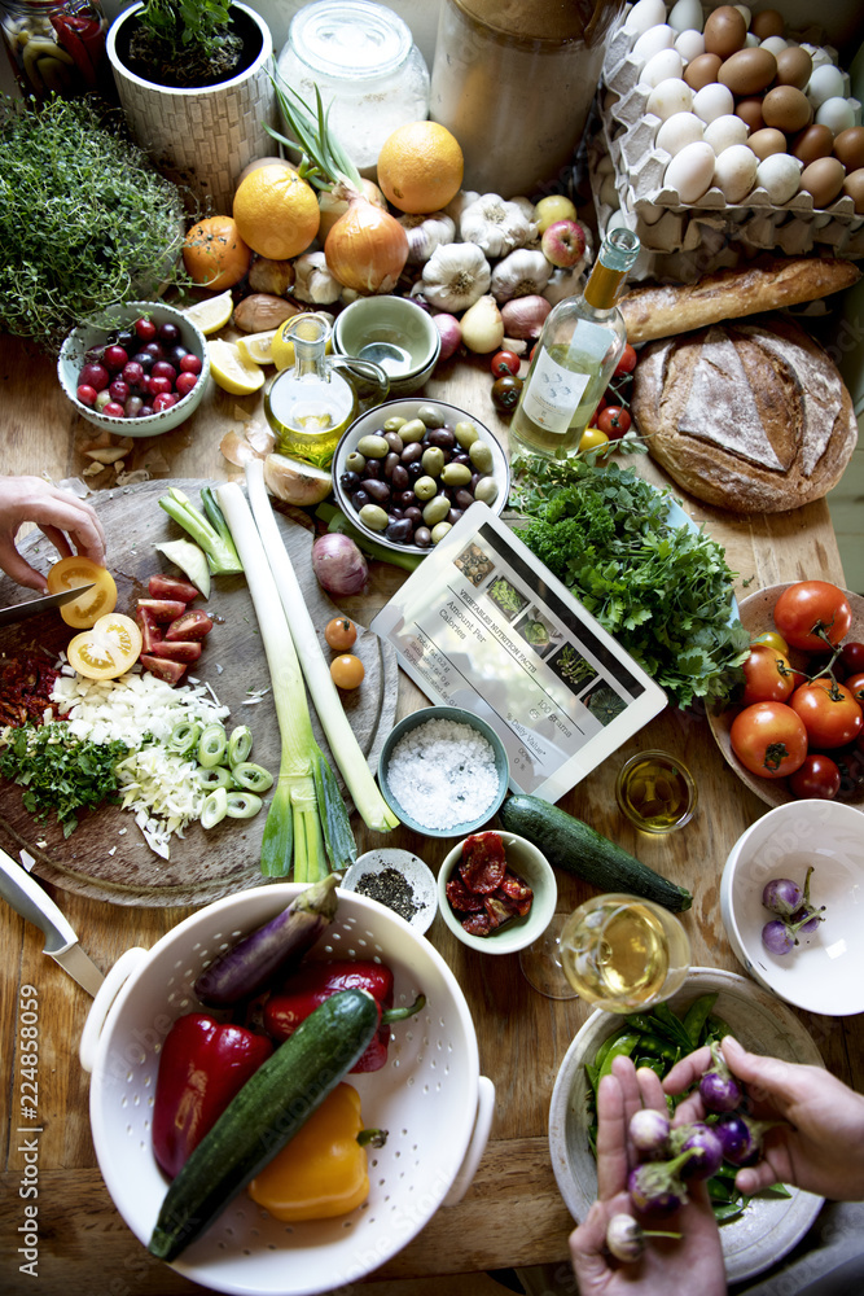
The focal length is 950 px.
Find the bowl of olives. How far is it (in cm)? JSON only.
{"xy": [416, 472], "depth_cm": 95.3}
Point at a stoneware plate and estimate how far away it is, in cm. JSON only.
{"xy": [754, 1033], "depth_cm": 76.9}
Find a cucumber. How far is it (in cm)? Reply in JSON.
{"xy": [264, 1117], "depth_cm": 61.8}
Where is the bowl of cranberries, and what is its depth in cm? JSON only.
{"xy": [135, 368], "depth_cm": 95.1}
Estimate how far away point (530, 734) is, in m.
0.871
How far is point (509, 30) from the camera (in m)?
0.978
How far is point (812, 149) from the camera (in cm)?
101.1
